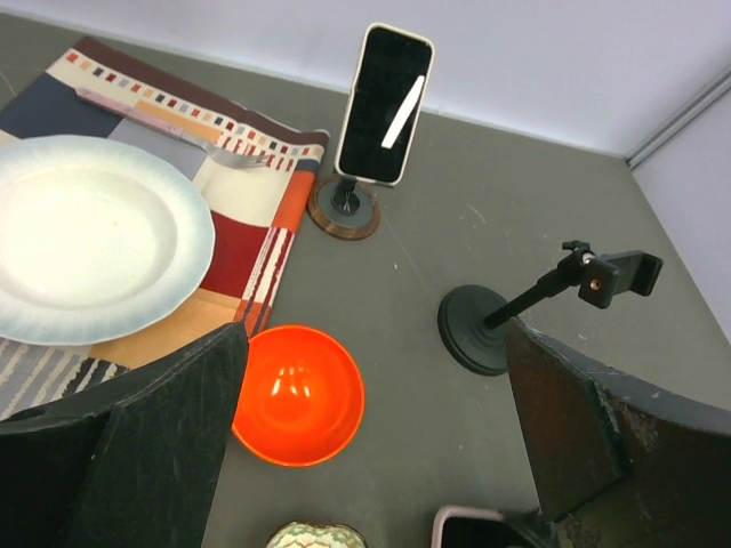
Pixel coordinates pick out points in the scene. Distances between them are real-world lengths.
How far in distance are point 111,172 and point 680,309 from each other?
810 mm

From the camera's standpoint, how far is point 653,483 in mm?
68

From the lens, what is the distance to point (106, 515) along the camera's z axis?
7.4 cm

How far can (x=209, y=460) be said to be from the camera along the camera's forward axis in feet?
0.383

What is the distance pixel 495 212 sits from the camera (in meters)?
0.655

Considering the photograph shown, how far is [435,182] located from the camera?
63.9 cm

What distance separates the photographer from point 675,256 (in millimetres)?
788

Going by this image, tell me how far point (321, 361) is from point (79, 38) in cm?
48.6

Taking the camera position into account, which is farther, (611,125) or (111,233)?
(611,125)

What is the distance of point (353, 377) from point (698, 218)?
0.792m

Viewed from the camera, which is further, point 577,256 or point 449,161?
point 449,161

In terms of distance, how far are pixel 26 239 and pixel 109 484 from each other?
1.261 ft

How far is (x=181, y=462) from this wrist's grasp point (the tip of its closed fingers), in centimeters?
7.0

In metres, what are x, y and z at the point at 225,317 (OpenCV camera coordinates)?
(-0.134, 0.040, 0.409)

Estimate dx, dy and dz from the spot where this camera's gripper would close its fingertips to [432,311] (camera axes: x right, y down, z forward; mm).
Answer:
(70, 23, 368)

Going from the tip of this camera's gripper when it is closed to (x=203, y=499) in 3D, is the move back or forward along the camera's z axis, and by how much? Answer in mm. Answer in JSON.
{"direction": "back", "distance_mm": 37}

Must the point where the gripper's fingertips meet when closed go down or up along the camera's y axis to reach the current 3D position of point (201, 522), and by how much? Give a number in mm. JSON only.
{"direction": "down", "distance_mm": 44}

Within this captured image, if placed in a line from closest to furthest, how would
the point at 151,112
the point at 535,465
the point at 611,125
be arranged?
the point at 535,465
the point at 151,112
the point at 611,125

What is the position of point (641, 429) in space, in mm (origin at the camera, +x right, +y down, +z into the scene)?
(44, 25, 72)

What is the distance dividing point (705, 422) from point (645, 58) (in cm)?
87.4

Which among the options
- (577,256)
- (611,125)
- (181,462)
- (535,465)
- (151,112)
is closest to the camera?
(181,462)

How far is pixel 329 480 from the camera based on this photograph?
0.381m

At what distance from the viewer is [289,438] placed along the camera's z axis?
1.155 feet

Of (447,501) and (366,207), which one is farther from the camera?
(366,207)

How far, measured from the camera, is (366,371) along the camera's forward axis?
446mm

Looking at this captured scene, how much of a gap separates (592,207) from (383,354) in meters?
0.517

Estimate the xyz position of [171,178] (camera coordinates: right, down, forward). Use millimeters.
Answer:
(-192, -93, 428)
